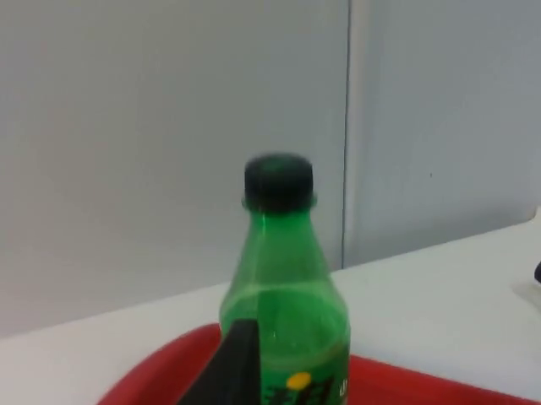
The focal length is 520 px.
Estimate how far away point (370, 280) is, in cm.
55.5
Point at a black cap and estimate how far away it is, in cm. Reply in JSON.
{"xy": [279, 179], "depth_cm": 21.1}
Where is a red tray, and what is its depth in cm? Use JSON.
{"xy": [158, 381], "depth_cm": 41.4}
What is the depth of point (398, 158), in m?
0.566
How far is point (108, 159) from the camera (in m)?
0.454
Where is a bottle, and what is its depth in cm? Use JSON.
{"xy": [282, 287], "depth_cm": 23.8}
